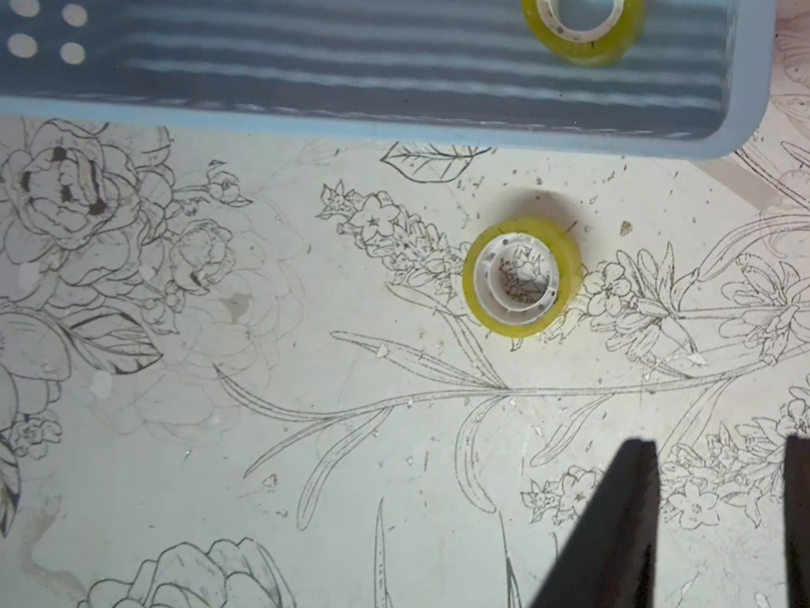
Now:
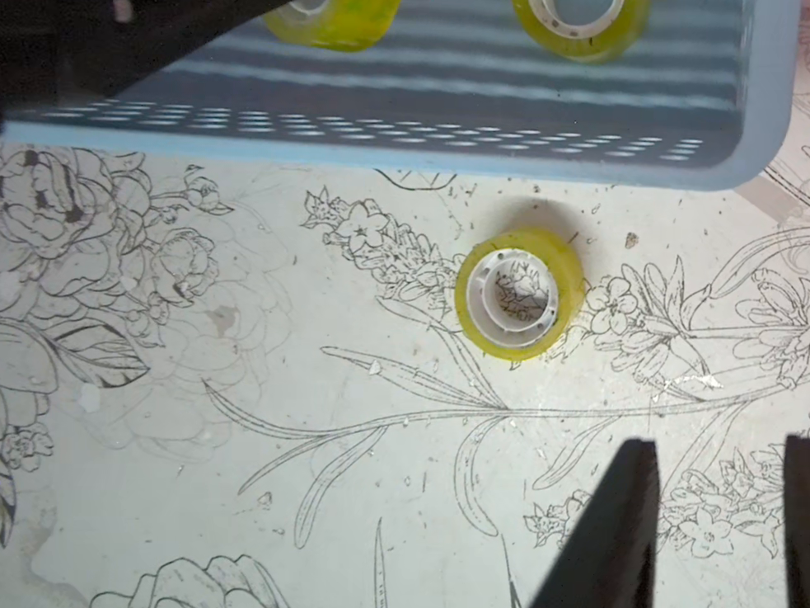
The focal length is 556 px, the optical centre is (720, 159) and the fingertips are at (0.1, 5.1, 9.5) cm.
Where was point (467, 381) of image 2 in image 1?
[469, 362]
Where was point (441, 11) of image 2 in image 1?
[456, 20]
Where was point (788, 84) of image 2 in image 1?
[766, 79]
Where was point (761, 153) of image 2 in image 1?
[744, 128]
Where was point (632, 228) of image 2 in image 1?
[626, 217]
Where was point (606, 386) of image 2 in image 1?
[601, 365]
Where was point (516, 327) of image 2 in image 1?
[518, 308]
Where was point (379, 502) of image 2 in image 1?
[381, 482]
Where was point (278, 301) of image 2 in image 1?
[291, 288]
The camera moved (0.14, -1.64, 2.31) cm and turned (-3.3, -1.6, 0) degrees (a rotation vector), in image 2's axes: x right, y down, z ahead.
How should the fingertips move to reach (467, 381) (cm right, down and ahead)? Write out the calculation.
Match in image 1: (469, 362)
Lens distortion: small
Corrected for the turn = (469, 362) rotated by (3.3, 1.6, 0) degrees = (492, 324)
Parallax in y = 324 − 381 = -57 px
Pixels from centre = 324 − 159 = 165 px
Depth = (focal length × move down − pixels from centre × move ahead) ÷ parallax = (556 × (-1.64) − 165 × 2.31) ÷ (-57) = (-911.84 − 381.15) ÷ (-57) = -1292.99 ÷ (-57) = 22.7 cm
Right of the camera ≈ -10.3 cm
Down from the camera ≈ 8.4 cm
Offset = (right, down, depth) − fingertips = (-10.3, 8.4, 22.7) − (0.1, 5.1, 9.5) = (-10.4, 3.3, 13.2) cm
Between the fingers? no
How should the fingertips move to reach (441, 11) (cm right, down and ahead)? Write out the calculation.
Match in image 1: (456, 20)
Lens distortion: small
Corrected for the turn = (456, 20) rotated by (3.3, 1.6, 0) degrees = (471, -13)
Parallax in x = 471 − 441 = 30 px
Pixels from centre = 471 − 720 = -249 px
Depth = (focal length × move right − pixels from centre × move ahead) ÷ parallax = (556 × 0.14 − (-249) × 2.31) ÷ 30 = (77.84 − (-575.19)) ÷ 30 = 653.03 ÷ 30 = 21.8 cm
Right of the camera ≈ -10.9 cm
Down from the camera ≈ -5.4 cm
Offset = (right, down, depth) − fingertips = (-10.9, -5.4, 21.8) − (0.1, 5.1, 9.5) = (-11.0, -10.5, 12.3) cm
Between the fingers? no
